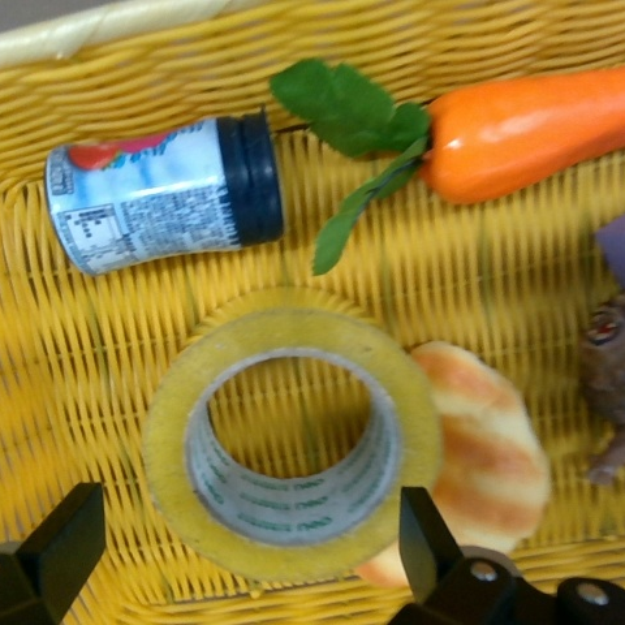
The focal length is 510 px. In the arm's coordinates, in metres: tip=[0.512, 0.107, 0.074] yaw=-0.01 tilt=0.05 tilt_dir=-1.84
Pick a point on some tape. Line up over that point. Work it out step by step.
Tape: pixel (267, 527)
Spot straight below the gripper: (267, 415)
Gap right in the image ≈ 0.000 m
Gap up in the image ≈ -0.035 m
Image right, in the arm's axes = (cos(yaw), sin(yaw)) = (cos(-0.01), sin(-0.01)) = (1.000, -0.010)
Image up, in the arm's axes = (-sin(yaw), cos(yaw)) = (0.010, 1.000)
Move = gap right * image right + gap up * image up = 0.000 * (1.000, -0.010) + (-0.035) * (0.010, 1.000) = (0.000, -0.035) m
Target = tip + move = (0.512, 0.107) + (0.000, -0.035) = (0.512, 0.072) m
Length of the move = sqrt(0.000^2 + (-0.035)^2) = 0.035 m
Lined up before the move (within 0.02 m)? 0.035 >= 0.02, so no
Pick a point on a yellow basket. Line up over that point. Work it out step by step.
Yellow basket: pixel (18, 365)
Spot straight below the gripper: (267, 415)
Gap right in the image ≈ -0.109 m
Gap up in the image ≈ 0.029 m
Image right, in the arm's axes = (cos(yaw), sin(yaw)) = (cos(-0.01), sin(-0.01)) = (1.000, -0.010)
Image up, in the arm's axes = (-sin(yaw), cos(yaw)) = (0.010, 1.000)
Move = gap right * image right + gap up * image up = -0.109 * (1.000, -0.010) + 0.029 * (0.010, 1.000) = (-0.109, 0.030) m
Target = tip + move = (0.512, 0.107) + (-0.109, 0.030) = (0.403, 0.137) m
Length of the move = sqrt((-0.109)^2 + 0.030^2) = 0.113 m
Lined up before the move (within 0.02 m)? 0.113 >= 0.02, so no
